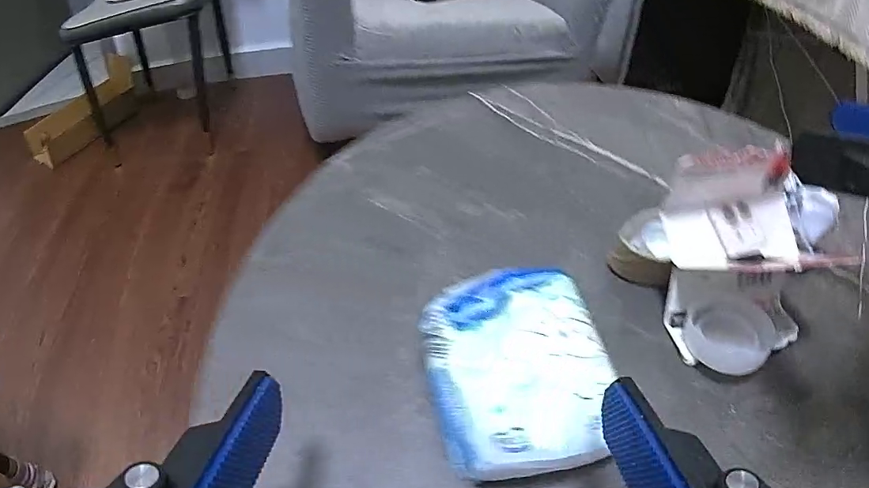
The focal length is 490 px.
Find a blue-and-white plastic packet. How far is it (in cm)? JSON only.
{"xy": [513, 367], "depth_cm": 14.9}
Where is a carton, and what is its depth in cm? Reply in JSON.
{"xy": [734, 217], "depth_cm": 18.7}
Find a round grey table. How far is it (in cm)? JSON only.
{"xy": [442, 201], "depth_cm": 23.8}
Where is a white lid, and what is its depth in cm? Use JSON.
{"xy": [731, 335], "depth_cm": 16.9}
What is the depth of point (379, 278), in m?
0.20
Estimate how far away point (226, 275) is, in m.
0.88
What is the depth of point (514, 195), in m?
0.24
